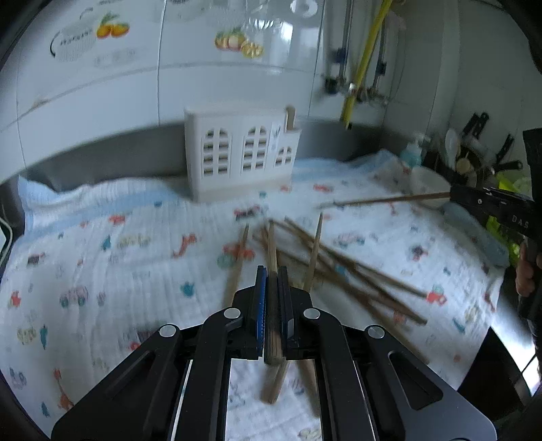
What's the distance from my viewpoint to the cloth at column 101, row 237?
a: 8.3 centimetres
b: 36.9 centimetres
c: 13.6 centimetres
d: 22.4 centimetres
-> d: 22.4 centimetres
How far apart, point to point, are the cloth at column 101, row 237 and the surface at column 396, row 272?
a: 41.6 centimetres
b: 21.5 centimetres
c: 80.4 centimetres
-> a: 41.6 centimetres
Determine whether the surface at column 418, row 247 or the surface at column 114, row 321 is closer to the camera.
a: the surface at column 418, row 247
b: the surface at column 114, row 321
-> b: the surface at column 114, row 321
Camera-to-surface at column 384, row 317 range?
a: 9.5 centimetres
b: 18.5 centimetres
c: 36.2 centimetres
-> b: 18.5 centimetres
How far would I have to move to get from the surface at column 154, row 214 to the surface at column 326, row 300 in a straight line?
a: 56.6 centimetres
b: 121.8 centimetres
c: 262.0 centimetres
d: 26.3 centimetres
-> d: 26.3 centimetres
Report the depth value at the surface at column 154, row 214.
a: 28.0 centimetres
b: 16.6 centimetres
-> a: 28.0 centimetres
